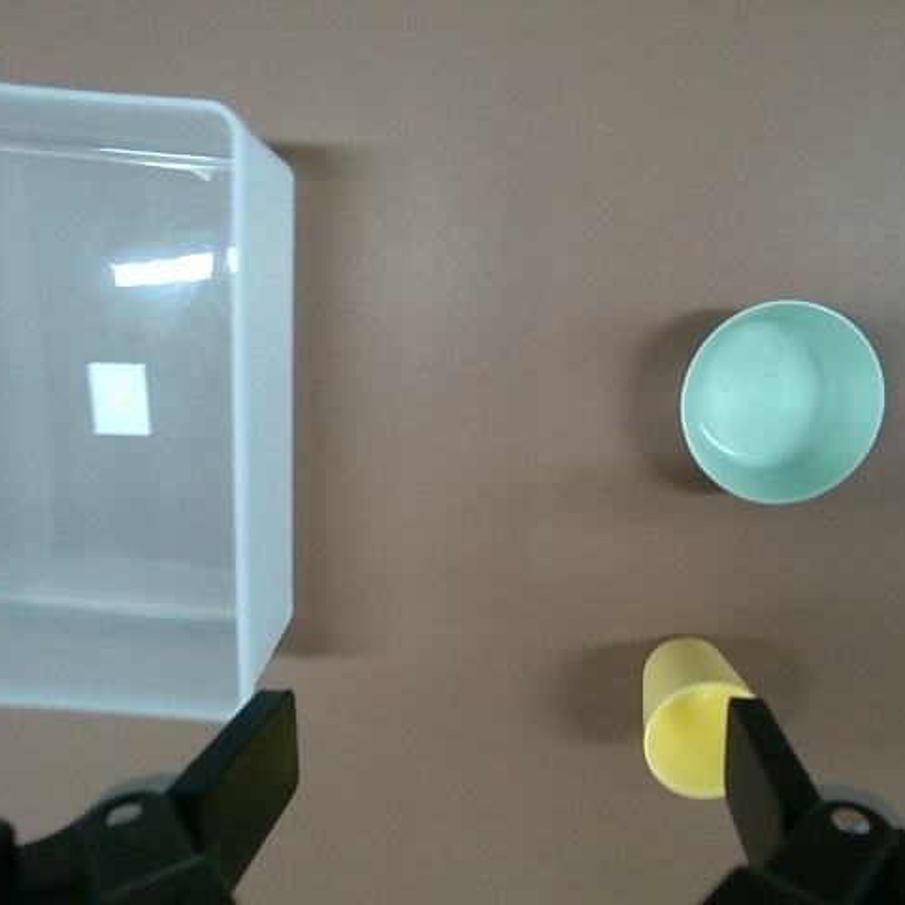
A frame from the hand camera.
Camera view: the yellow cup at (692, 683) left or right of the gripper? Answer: right
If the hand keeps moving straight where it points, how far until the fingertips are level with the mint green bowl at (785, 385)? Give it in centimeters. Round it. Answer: 31
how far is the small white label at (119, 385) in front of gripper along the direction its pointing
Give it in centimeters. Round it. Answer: 31
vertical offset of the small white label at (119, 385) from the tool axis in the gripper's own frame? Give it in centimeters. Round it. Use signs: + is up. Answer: 8
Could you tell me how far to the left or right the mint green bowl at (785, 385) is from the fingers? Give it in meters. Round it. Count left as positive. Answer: -0.16
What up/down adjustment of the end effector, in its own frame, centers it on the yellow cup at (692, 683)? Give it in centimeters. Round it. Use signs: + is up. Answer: -9
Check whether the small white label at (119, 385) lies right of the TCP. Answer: no
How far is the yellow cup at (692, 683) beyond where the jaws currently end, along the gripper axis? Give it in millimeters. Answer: 257
